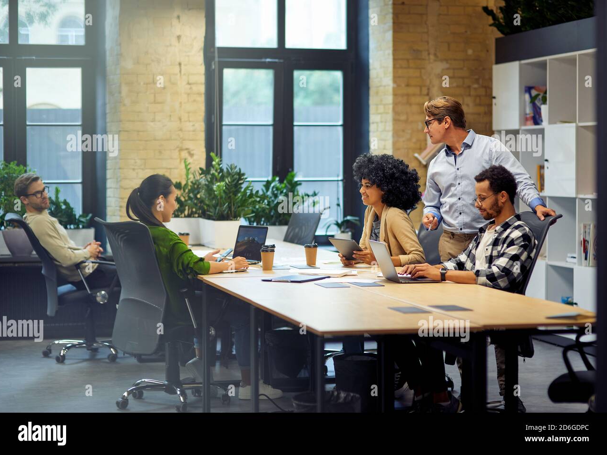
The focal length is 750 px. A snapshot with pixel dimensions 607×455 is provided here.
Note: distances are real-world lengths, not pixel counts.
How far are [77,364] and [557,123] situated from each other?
424 cm

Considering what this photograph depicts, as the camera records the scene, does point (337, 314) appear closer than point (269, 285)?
Yes

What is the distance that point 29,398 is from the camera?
4660mm

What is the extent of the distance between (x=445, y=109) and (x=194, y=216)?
2.76m

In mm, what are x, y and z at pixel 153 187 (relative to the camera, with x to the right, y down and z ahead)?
(-825, -223, 4148)

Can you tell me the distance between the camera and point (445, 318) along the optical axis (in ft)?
8.97

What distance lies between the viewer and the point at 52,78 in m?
7.57

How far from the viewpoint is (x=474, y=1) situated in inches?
289

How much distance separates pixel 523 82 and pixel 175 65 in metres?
3.24

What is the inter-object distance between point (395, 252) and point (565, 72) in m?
2.92

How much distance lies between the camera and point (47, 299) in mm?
6301

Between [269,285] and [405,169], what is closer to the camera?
[269,285]

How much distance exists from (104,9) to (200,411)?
4.70 meters

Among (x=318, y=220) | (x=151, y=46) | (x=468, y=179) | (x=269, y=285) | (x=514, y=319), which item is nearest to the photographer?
(x=514, y=319)

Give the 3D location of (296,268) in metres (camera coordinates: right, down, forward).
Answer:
(-0.04, 0.24, 4.41)

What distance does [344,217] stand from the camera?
796 centimetres

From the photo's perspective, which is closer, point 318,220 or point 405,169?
point 405,169

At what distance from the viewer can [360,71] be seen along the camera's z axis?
7961 millimetres

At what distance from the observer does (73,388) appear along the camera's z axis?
4.91 metres

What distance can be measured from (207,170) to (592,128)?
3511mm

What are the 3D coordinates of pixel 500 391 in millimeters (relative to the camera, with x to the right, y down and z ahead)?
(1047, 871, 3992)

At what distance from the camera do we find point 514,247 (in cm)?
353

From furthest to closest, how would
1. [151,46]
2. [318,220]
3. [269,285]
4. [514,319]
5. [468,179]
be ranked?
[151,46] > [318,220] > [468,179] > [269,285] > [514,319]
